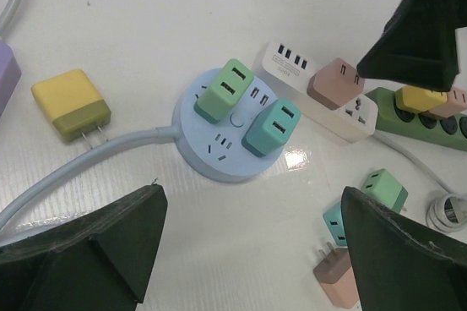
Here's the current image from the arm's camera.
> Suppose the white power strip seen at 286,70 gets towed away from the yellow cube seen at 414,100. Which side of the white power strip is at the back, left or right?
right
> If the yellow cube seen at 414,100 tows the teal plug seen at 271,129 behind it, which way is the pair heading in the image, right or left?
right
